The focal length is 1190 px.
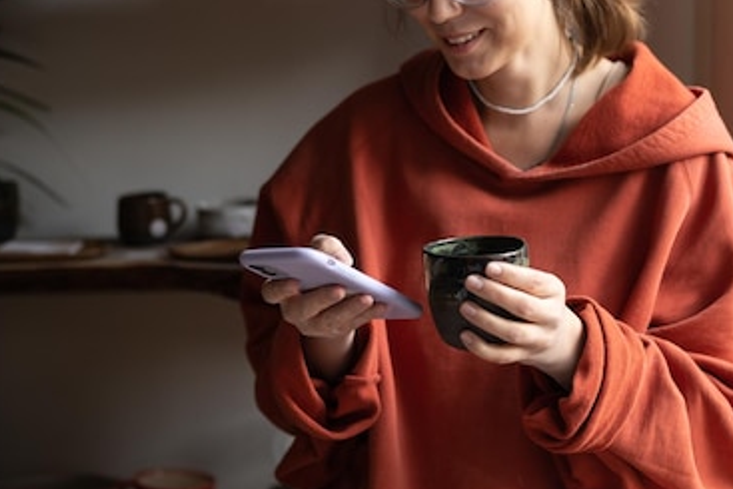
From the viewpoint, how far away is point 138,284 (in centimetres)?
192

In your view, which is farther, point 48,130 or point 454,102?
point 48,130

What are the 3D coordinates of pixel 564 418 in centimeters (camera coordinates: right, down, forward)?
(20, 17, 120)

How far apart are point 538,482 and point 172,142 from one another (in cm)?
107

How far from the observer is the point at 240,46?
83.0 inches

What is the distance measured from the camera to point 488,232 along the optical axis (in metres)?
1.37

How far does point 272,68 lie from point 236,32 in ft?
0.29

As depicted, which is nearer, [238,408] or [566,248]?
[566,248]

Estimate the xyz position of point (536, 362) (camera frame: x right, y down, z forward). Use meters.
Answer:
(0.17, 0.12, 1.18)

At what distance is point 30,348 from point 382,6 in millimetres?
915

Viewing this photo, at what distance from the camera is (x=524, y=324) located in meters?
1.12

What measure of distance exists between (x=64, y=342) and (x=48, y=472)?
258 mm

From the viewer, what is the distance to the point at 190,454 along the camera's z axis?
228 cm

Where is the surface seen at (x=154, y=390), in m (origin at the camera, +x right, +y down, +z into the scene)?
(-0.39, 0.27, 2.26)

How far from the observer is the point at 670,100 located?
136cm

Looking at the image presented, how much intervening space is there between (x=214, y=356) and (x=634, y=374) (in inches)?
46.3

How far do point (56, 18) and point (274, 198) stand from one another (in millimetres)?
827

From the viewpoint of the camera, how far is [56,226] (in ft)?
7.23

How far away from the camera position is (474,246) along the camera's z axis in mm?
1195

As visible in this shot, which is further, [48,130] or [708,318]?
[48,130]

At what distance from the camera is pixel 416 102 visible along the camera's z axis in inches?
57.4
